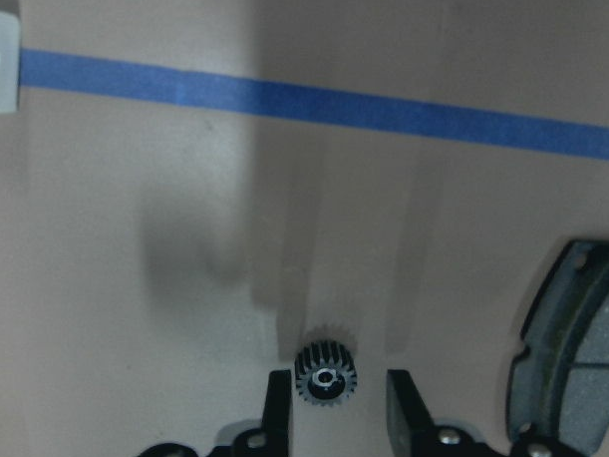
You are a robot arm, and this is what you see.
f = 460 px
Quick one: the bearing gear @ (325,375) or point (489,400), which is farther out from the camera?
bearing gear @ (325,375)

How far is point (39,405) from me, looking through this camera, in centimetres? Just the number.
17.0

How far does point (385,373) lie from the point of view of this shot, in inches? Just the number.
6.9

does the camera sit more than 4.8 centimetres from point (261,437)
yes

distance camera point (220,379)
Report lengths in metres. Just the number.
0.171

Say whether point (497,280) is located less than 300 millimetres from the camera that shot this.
yes

